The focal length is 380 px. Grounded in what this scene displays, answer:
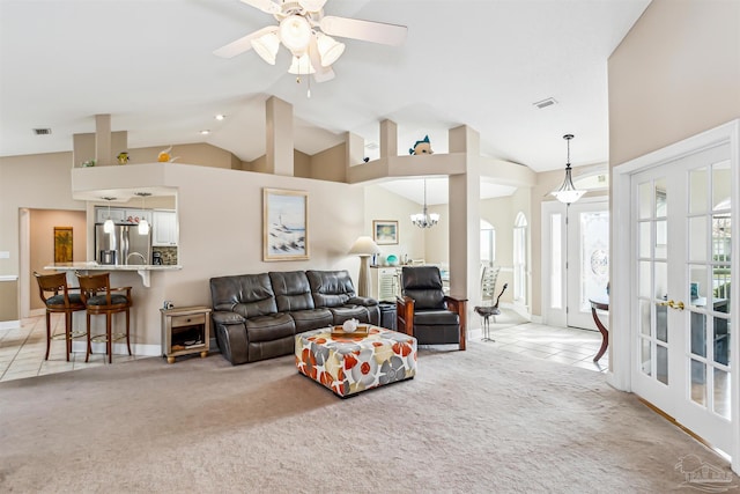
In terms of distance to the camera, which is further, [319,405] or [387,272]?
[387,272]

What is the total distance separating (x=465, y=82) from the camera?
4.52 m

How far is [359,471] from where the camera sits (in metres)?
2.30

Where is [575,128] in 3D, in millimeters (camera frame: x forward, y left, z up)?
(4914, -2633, 1513)

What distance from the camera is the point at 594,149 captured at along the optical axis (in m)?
5.34

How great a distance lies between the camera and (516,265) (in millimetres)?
7887

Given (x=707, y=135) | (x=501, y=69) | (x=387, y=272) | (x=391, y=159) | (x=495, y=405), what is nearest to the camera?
(x=707, y=135)

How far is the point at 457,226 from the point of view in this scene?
18.4ft

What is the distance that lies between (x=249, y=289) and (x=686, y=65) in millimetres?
4815

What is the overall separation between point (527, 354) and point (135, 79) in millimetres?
5495

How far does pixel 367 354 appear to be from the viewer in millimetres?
3484

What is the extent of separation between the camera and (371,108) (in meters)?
5.55

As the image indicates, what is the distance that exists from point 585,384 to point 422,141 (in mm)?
3768

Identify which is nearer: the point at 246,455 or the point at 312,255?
the point at 246,455

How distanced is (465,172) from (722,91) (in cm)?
329

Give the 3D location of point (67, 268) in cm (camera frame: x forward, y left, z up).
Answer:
(472, 373, -27)

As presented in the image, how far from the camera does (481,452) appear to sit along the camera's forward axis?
98.0 inches

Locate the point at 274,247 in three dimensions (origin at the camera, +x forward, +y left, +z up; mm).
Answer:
(5676, 1414, 0)

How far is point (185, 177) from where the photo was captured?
4.91 m

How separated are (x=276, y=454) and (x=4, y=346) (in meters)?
5.15

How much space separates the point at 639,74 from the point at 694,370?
235cm

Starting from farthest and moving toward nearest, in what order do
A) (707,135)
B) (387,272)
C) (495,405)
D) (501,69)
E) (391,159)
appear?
(387,272), (391,159), (501,69), (495,405), (707,135)

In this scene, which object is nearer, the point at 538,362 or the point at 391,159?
the point at 538,362
